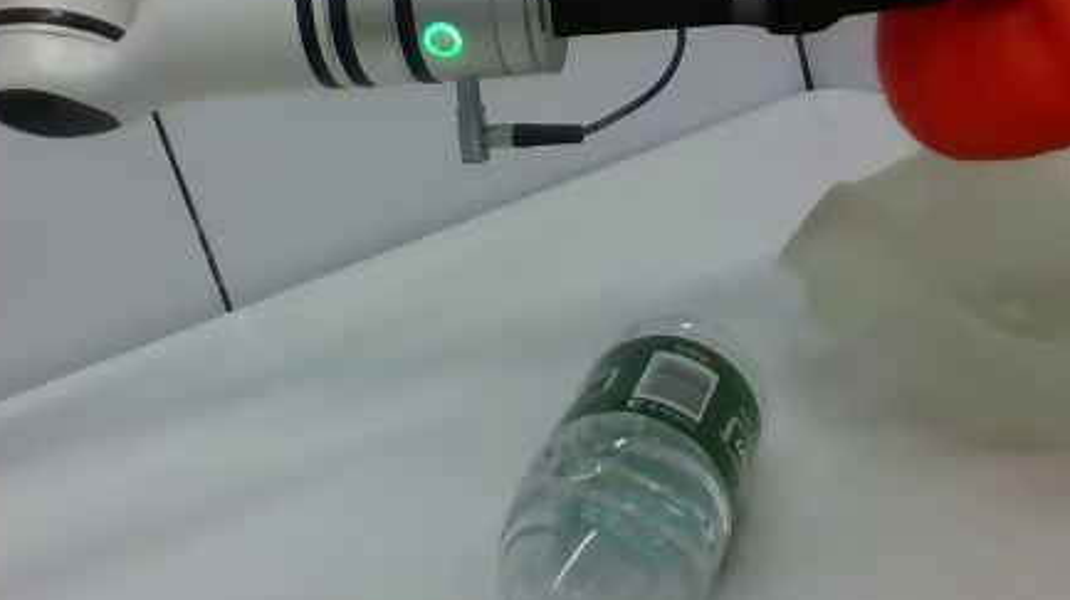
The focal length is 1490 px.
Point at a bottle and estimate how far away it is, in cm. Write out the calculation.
Location: (626, 507)
Edges: (514, 499), (715, 575)
Span in the image = sqrt((715 - 514)**2 + (575 - 499)**2) = 215 px
Physical span ~ 5.9 cm
Depth = focal length * physical span / span in the image = 1490 * 5.9 / 215 = 40.9 cm
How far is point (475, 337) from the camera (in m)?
0.718
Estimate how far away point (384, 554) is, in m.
0.528
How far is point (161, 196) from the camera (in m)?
0.880
